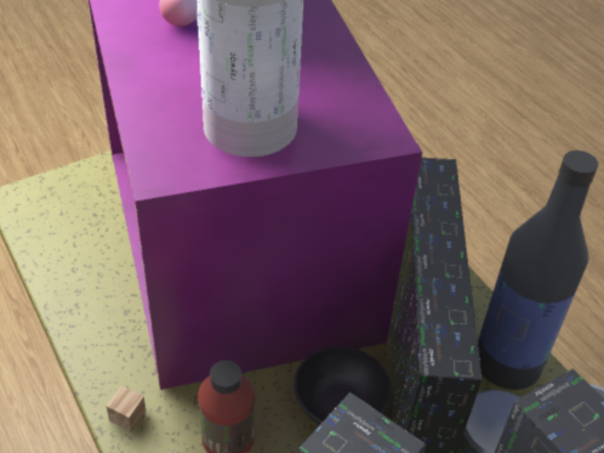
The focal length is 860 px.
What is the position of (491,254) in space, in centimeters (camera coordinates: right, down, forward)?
(42.0, 6.2, 194.0)

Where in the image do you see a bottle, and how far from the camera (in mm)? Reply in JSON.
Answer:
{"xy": [537, 281], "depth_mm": 839}

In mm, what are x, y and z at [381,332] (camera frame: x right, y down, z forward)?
(90, 120, 983)

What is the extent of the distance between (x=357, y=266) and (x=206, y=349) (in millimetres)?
183

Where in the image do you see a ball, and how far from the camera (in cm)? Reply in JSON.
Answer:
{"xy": [178, 5], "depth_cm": 89.3}

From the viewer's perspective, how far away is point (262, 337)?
925 millimetres

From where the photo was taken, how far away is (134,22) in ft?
3.041

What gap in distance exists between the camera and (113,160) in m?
1.182

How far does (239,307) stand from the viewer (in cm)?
87.8

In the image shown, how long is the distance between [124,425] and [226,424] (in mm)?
134

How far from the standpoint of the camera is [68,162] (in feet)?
6.873

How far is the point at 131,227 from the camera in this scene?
1094mm

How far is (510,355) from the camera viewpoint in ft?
3.036

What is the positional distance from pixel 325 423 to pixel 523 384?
350 millimetres

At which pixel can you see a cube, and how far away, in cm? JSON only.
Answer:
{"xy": [126, 408], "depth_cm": 89.0}

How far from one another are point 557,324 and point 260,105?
390mm

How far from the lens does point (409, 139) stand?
0.806m
